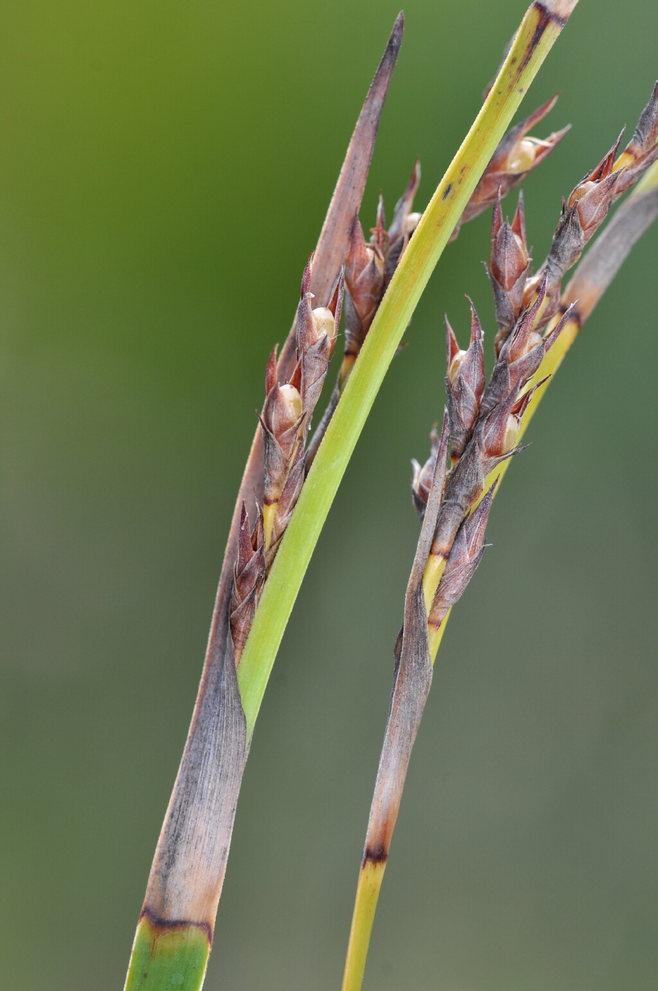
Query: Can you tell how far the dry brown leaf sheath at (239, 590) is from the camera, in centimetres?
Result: 5.6 cm
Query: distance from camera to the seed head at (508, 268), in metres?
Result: 0.058 m
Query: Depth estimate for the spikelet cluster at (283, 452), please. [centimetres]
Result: 5.6 cm
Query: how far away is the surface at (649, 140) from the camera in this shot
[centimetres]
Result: 5.6 cm
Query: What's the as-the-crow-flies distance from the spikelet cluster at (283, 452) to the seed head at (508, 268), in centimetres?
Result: 1.6 cm
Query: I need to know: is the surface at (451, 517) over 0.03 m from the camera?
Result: Yes
